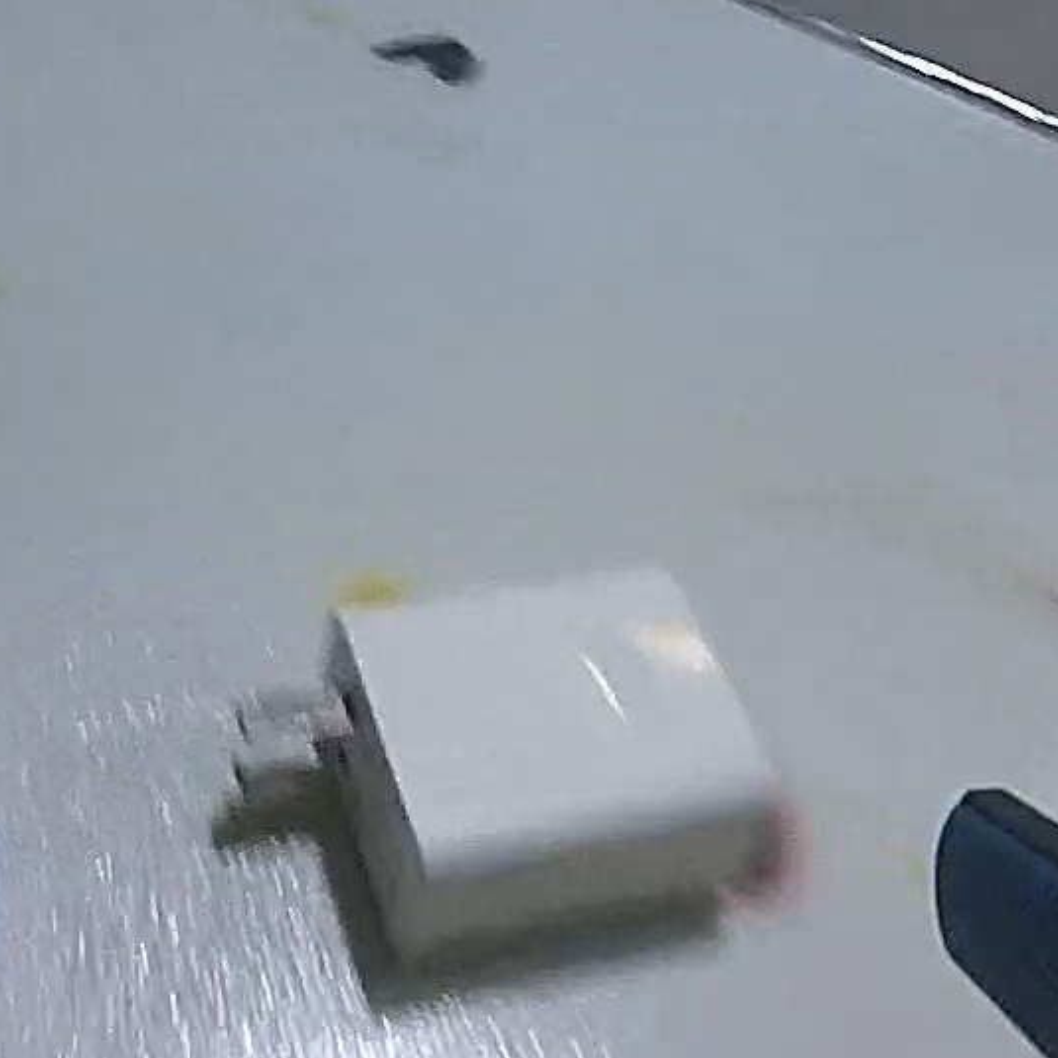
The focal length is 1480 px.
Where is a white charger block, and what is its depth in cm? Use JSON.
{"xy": [546, 752], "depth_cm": 19.8}
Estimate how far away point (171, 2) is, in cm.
38.6
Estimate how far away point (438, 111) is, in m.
0.363
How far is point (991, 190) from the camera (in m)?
0.383
